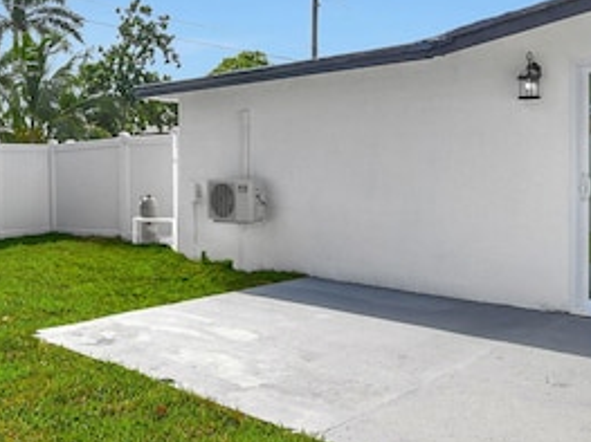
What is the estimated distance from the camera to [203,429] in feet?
12.6

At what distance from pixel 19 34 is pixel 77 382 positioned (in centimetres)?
1793

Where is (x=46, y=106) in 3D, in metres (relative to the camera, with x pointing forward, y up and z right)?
(16.90, 2.96, -6.49)

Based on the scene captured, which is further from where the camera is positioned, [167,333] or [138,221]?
[138,221]

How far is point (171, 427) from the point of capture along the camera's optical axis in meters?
3.83

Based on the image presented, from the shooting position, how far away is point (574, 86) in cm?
685

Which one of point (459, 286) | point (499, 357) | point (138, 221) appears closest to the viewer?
point (499, 357)

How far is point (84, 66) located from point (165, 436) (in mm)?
21702

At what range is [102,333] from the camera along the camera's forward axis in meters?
5.76

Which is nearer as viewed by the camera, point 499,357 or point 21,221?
point 499,357

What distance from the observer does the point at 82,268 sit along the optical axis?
29.5ft

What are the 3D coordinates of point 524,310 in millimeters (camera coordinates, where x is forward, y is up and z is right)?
(7173, -812, 2052)

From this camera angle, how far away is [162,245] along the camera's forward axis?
1151 centimetres

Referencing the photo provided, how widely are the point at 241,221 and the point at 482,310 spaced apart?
3.13 metres

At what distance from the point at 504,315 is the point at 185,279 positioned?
359 cm

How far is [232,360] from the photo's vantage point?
17.2 ft

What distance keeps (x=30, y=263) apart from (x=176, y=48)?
17835 millimetres

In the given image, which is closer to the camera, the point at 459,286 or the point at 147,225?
the point at 459,286

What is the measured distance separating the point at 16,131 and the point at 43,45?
257 cm

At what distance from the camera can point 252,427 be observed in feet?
12.9

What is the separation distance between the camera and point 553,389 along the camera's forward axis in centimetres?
493

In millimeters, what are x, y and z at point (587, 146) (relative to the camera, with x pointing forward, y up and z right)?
(6878, 699, 2537)

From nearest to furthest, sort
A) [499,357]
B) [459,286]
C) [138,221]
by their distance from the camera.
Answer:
[499,357] < [459,286] < [138,221]
